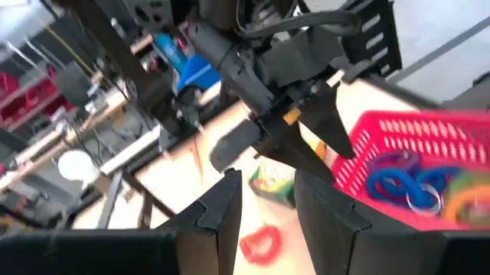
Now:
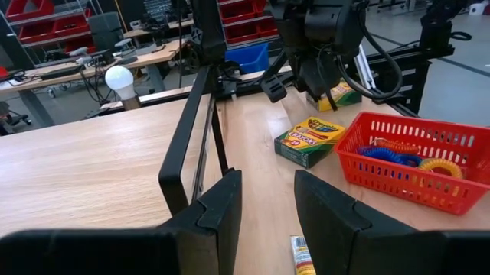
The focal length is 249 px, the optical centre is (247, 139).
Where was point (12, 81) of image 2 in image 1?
[9, 173]
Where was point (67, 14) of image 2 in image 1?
[33, 82]
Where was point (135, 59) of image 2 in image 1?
[107, 105]
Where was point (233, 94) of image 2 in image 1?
[198, 126]
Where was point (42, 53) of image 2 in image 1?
[28, 127]
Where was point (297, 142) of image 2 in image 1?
[272, 181]
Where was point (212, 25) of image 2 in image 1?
[140, 72]
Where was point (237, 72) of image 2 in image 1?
[198, 91]
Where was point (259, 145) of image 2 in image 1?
hidden
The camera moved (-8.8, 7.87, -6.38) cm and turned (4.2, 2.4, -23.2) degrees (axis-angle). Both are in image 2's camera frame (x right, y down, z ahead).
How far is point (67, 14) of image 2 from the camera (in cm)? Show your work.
Match in image 1: (33, 82)
Lens distortion: small
Without the rotation = (33, 82) rotated by (-4.2, -2.4, 23.2) degrees = (58, 17)
Shift in x = 58 − 67 = -9 px, too small to triangulate
Estimated depth ≈ 339.0 cm
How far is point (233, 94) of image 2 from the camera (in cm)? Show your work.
Match in image 1: (198, 126)
Lens distortion: small
Without the rotation = (198, 126) rotated by (-4.2, -2.4, 23.2) degrees = (193, 123)
Shift in x = 193 − 233 = -40 px
Pixels from centre = 193 − 247 = -54 px
Depth = (focal length × move right − pixels from centre × move ahead) / shift = (249 × (-8.8) − (-54) × (-6.38)) / (-40) = (-2191.2 − 344.52) / (-40) = -2535.72 / (-40) = 63.4 cm
